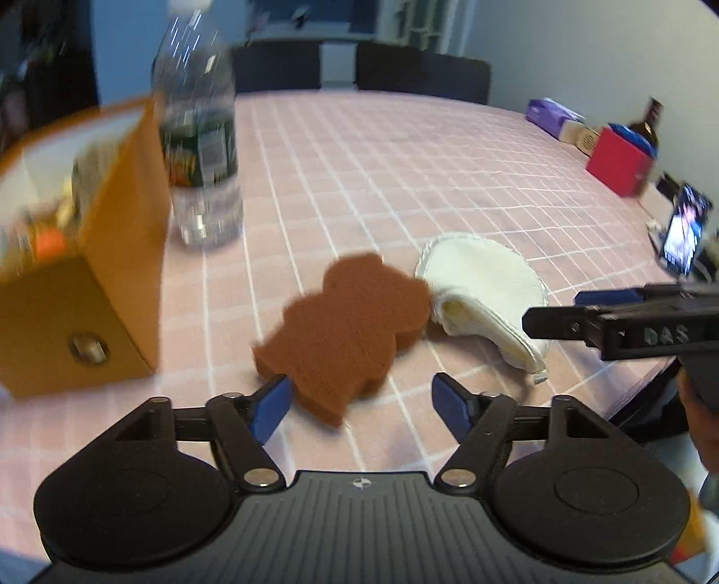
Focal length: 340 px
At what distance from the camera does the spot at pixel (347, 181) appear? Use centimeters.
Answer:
38.1 cm
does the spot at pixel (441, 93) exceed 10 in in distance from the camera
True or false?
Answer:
true
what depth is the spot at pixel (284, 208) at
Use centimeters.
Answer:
33.5 cm
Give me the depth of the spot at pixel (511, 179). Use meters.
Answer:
0.462 m
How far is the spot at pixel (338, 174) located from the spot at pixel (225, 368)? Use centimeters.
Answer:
27.5 cm
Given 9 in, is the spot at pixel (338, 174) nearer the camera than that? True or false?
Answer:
false
